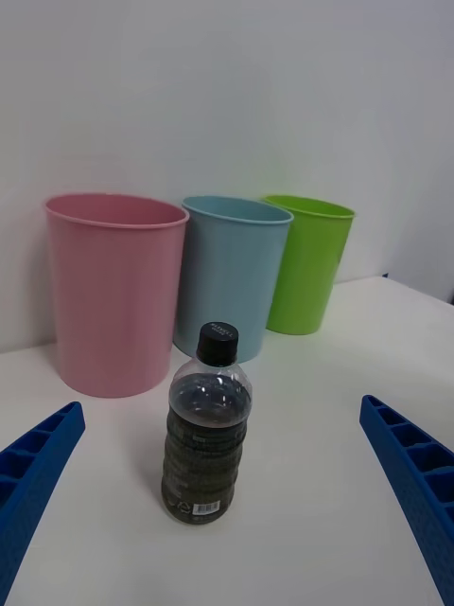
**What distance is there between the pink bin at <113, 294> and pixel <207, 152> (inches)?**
11.7 inches

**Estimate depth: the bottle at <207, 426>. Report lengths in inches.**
11.1 inches

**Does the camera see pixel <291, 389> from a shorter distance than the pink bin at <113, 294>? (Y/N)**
N

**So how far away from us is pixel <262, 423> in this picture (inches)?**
18.3 inches

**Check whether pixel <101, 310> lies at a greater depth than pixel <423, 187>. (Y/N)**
N

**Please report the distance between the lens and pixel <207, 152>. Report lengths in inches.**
22.7 inches

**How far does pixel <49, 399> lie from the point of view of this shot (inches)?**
17.8 inches

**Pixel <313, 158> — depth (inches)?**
28.2 inches

